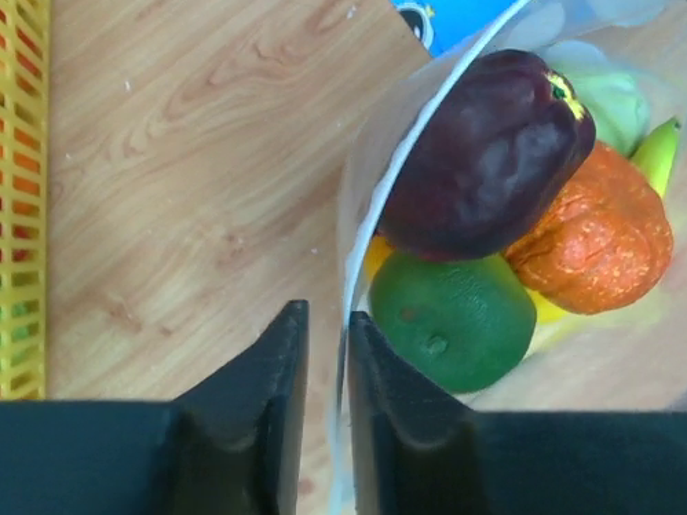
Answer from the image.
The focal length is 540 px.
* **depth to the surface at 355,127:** 37.3 cm
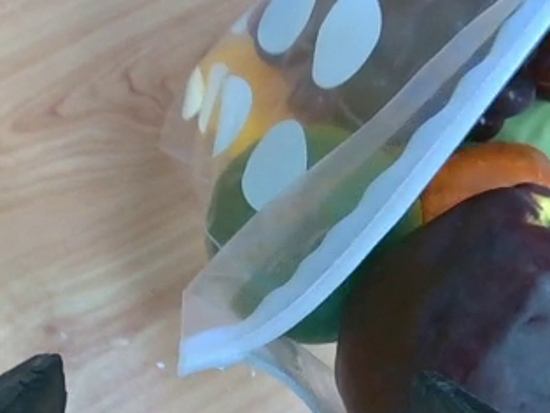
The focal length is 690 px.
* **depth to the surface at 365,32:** 19.3 cm
